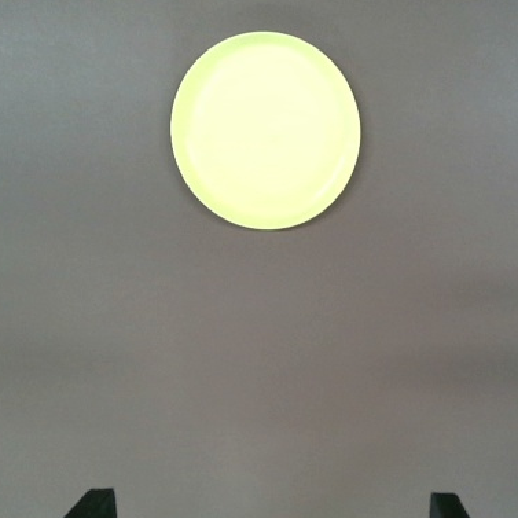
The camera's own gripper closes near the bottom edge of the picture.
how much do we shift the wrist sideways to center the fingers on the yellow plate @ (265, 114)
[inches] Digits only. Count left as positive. 1.3
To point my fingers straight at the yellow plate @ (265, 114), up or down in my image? up
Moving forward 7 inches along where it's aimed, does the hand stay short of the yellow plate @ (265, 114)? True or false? true
